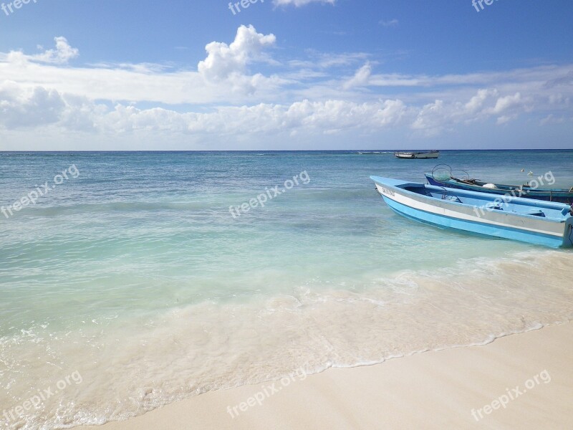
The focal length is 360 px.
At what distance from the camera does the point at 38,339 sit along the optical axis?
217 inches

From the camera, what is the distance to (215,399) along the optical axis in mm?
4133

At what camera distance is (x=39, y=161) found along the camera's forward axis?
2520 inches

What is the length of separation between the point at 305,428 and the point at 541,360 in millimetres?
3424

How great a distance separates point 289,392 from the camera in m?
4.23

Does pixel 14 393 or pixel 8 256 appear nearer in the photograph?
pixel 14 393

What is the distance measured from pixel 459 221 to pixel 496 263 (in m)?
3.76

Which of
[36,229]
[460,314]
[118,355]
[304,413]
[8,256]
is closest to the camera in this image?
[304,413]

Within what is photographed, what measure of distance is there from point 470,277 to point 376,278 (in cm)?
221

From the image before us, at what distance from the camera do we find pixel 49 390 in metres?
4.31

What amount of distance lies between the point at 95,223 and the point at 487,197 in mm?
15596

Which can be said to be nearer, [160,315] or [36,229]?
[160,315]

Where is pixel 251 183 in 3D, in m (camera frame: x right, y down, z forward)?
(-2.99, -2.63, 30.33)

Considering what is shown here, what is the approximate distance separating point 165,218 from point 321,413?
12.3 metres

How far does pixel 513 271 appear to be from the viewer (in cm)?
877

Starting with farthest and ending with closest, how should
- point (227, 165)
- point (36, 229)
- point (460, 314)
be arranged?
point (227, 165) > point (36, 229) > point (460, 314)

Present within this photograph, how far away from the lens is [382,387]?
426 centimetres

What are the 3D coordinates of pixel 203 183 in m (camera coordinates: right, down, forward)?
(-6.80, -2.54, 29.33)

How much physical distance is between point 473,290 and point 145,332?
639 centimetres

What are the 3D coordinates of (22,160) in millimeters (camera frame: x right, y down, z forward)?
(-48113, -9858, 65562)

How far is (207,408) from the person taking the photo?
4.00 meters

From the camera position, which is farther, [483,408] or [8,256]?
[8,256]

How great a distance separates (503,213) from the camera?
38.8ft
